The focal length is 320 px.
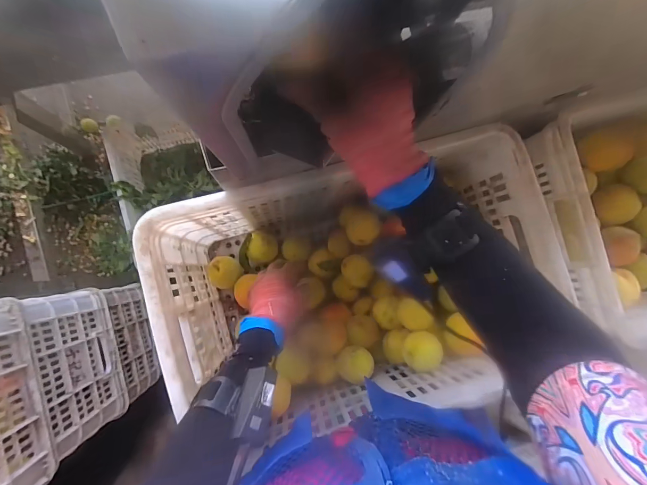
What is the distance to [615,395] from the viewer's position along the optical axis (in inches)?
8.34

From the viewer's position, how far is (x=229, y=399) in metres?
0.34

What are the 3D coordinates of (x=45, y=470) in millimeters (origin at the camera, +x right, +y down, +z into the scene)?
(-487, 400, 557)

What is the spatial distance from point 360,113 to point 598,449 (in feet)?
0.90

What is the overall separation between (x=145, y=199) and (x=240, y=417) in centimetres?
105.1

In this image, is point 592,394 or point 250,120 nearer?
point 592,394

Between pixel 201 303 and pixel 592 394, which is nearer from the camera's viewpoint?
pixel 592 394

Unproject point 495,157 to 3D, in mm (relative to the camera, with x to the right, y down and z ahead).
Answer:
(256, -126, 472)

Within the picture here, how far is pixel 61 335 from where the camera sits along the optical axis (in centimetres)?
68.3

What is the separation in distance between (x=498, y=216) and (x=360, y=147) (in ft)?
1.17

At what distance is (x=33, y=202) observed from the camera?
860 mm

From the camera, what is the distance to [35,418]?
1.831 feet

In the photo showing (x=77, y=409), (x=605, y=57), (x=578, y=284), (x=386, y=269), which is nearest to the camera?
(x=386, y=269)

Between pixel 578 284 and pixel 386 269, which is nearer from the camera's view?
pixel 386 269

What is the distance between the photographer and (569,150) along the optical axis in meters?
0.46

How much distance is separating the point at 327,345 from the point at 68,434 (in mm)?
558

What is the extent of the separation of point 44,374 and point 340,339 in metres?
0.58

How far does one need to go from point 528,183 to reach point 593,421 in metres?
0.33

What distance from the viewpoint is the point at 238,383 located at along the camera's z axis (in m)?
0.35

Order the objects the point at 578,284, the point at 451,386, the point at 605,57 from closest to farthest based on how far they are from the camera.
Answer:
1. the point at 451,386
2. the point at 578,284
3. the point at 605,57

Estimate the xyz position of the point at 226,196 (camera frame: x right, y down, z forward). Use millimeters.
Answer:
(-118, -56, 388)

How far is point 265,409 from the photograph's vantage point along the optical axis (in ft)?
1.05

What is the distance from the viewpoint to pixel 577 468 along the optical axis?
0.667ft
